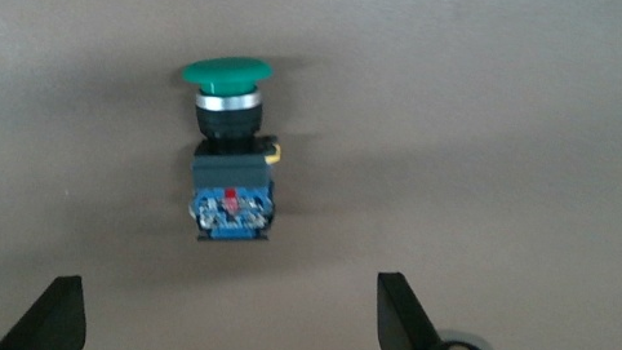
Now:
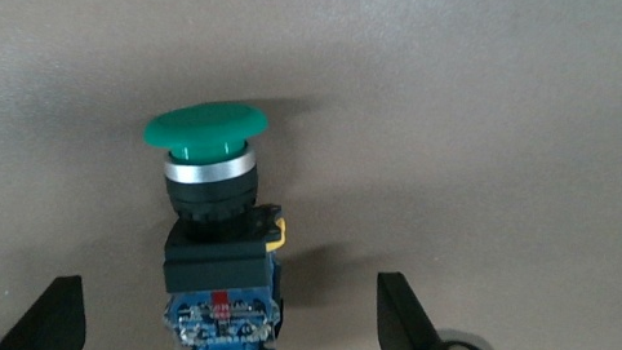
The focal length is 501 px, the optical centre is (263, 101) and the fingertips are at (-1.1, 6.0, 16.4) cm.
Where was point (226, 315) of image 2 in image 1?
[234, 207]
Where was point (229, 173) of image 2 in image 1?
[242, 105]
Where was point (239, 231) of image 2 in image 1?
[247, 147]
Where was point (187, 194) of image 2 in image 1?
[212, 118]
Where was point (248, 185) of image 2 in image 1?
[256, 115]
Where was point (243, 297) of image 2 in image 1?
[246, 194]
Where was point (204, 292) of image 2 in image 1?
[219, 188]
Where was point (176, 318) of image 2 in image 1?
[197, 207]
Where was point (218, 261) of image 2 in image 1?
[230, 168]
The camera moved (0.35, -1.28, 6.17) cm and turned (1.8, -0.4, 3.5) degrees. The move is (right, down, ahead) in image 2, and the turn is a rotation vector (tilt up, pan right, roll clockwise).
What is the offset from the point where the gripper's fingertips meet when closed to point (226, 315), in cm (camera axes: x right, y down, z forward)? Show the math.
Same point in image 1: (234, 207)
Lens distortion: small
Corrected for the turn = (234, 207) rotated by (-1.8, 0.4, -3.5) degrees = (244, 225)
Disparity in y = 225 - 315 = -90 px
Pixels from centre = 225 - 101 = 124 px
Depth = (focal length × move down - pixels from centre × move ahead) / disparity = (501 × (-1.28) - 124 × 6.17) / (-90) = (-641.28 - 765.08) / (-90) = -1406.36 / (-90) = 15.6 cm
Right of the camera = (x - centre x) × depth / focal length = (226 - 263) × 15.6 / 501 = -1.2 cm
Down from the camera = (y - centre y) × depth / focal length = (315 - 101) × 15.6 / 501 = 6.7 cm
From the fingertips = (right, down, depth) - fingertips = (-1.2, 6.7, 15.6) - (-1.1, 6.0, 16.4) = (-0.1, 0.7, -0.8) cm
If I closed now, would that point be between the fingertips? yes
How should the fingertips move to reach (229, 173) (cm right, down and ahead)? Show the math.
Same point in image 1: (242, 105)
Lens distortion: small
Corrected for the turn = (242, 105) rotated by (-1.8, 0.4, -3.5) degrees = (246, 122)
Disparity in y = 122 - 173 = -51 px
Pixels from centre = 122 - 101 = 21 px
Depth = (focal length × move down - pixels from centre × move ahead) / disparity = (501 × (-1.28) - 21 × 6.17) / (-51) = (-641.28 - 129.57) / (-51) = -770.85 / (-51) = 15.1 cm
Right of the camera = (x - centre x) × depth / focal length = (229 - 263) × 15.1 / 501 = -1.0 cm
Down from the camera = (y - centre y) × depth / focal length = (173 - 101) × 15.1 / 501 = 2.2 cm
From the fingertips = (right, down, depth) - fingertips = (-1.0, 2.2, 15.1) - (-1.1, 6.0, 16.4) = (0.1, -3.8, -1.3) cm
If I closed now, would that point be between the fingertips? no
